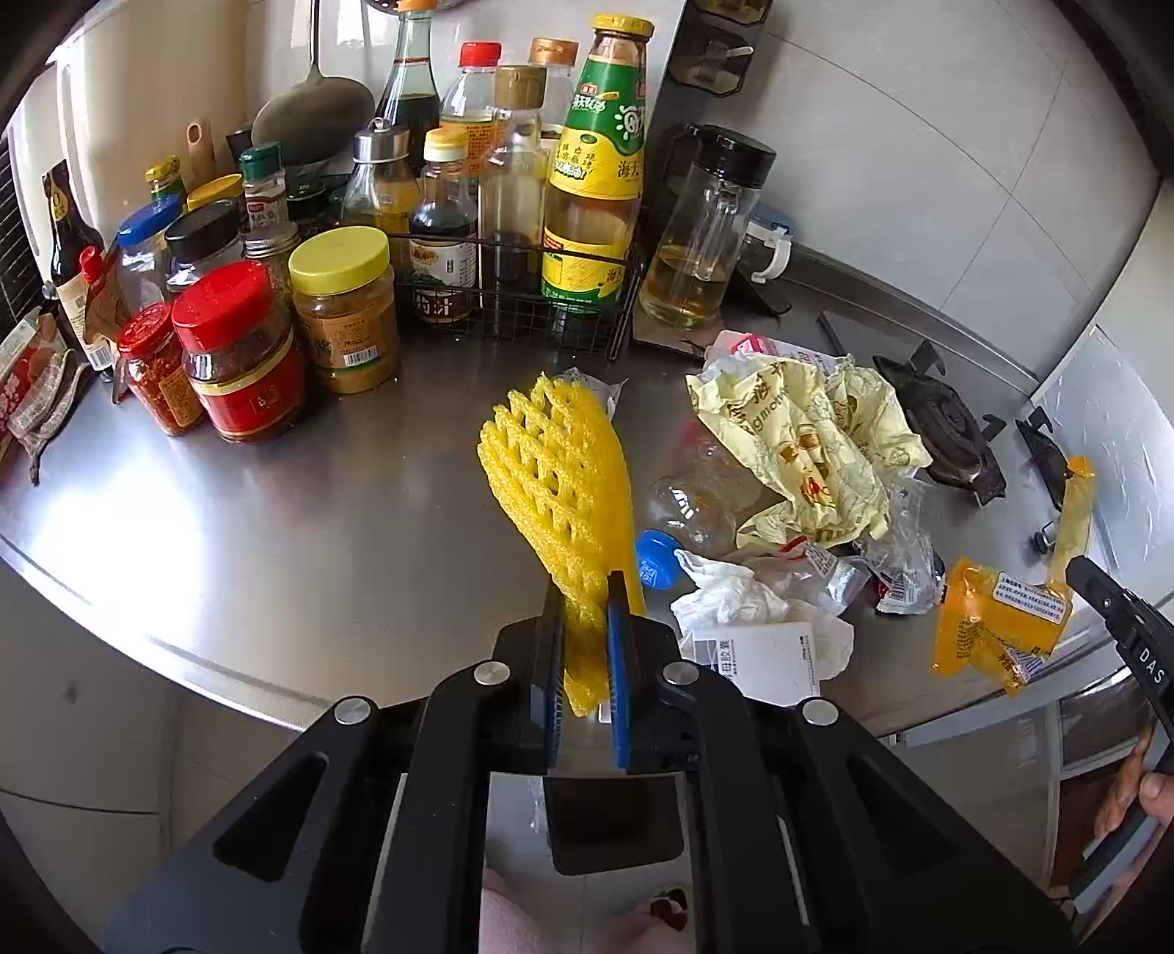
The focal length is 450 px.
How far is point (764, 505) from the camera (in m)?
0.266
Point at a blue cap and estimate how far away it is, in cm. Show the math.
Position in the image: (655, 558)
Edges: (655, 528), (664, 590)
Size in the image = sqrt((664 - 655)^2 + (590 - 528)^2) = 63 px
Real size ≈ 3.4 cm
Distance from the camera = focal length * real size / size in the image = 450 * 3.4 / 63 = 24.3 cm
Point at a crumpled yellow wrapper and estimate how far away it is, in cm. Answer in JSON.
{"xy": [808, 434], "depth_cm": 24.9}
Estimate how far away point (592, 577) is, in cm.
11.4
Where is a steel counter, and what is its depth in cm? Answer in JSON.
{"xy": [294, 529], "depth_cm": 23.6}
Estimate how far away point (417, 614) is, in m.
0.227
